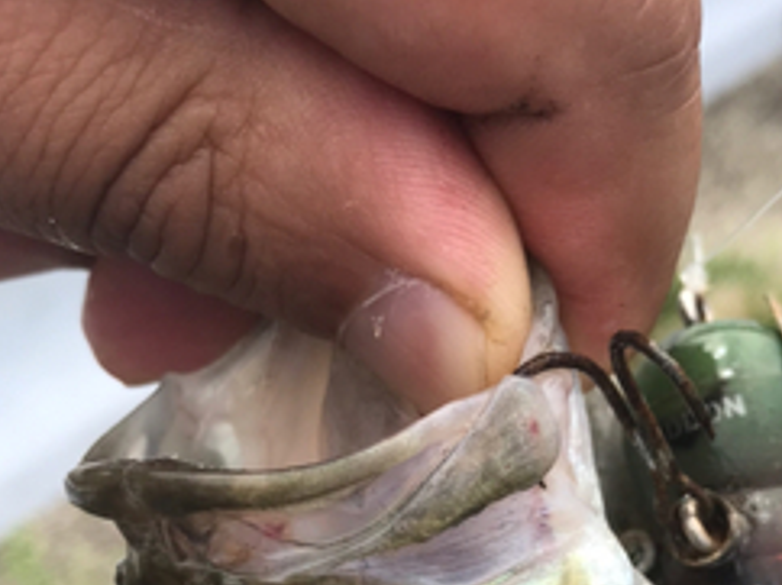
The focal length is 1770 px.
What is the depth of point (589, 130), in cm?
15.2
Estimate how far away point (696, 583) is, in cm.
15.3
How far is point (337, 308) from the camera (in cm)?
15.3
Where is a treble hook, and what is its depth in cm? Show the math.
Location: (651, 434)
Endpoints: (570, 350), (722, 544)
Apparent span = √((722 - 570)² + (544 - 350)²) = 246 px
Actual span ≈ 2.1 cm
Distance = focal length · actual span / apparent span = 1770 · 2.1 / 246 = 15.1 cm
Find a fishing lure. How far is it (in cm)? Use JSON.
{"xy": [770, 567], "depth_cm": 15.1}
